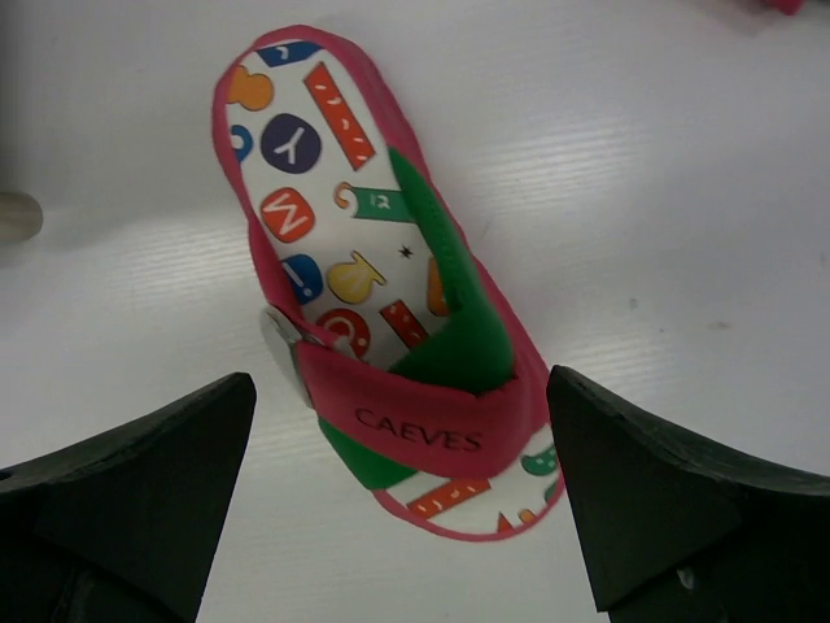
Prompt: How far does the TCP still need to travel forward to reach the level of the flip-flop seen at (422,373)? A rough figure will do.
Response: 2 cm

Prompt: Follow the gripper's pointing line: does it get within 1 cm of the flip-flop?
(A) No
(B) Yes
Response: A

